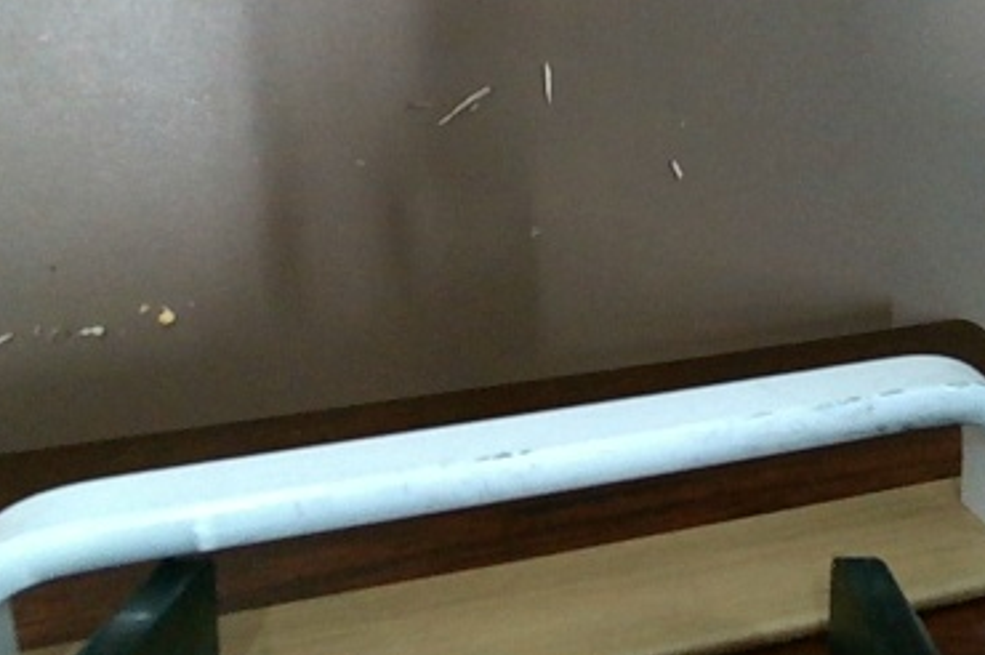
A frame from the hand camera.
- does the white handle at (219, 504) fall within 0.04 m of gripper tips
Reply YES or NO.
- NO
